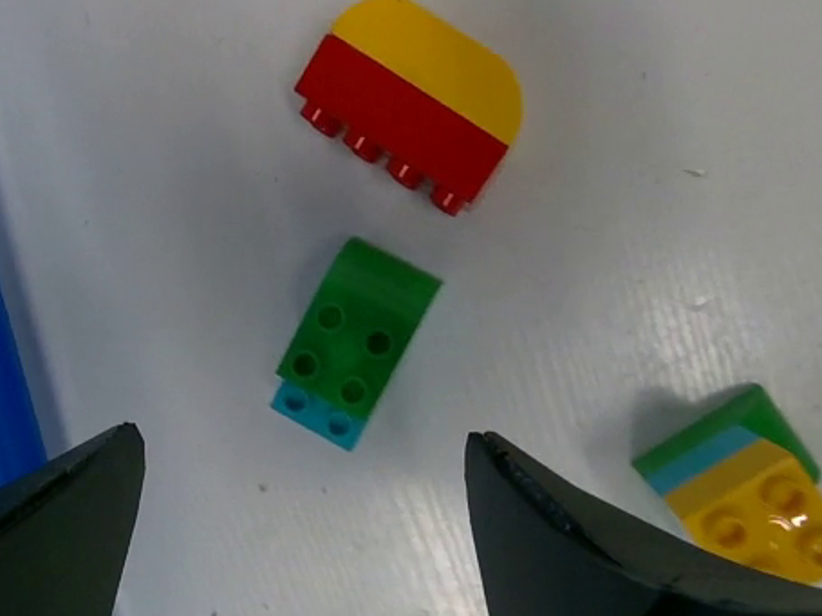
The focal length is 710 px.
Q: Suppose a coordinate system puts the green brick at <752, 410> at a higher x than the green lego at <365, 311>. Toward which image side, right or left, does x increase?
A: Right
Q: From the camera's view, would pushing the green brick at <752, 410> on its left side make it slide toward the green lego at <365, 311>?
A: No
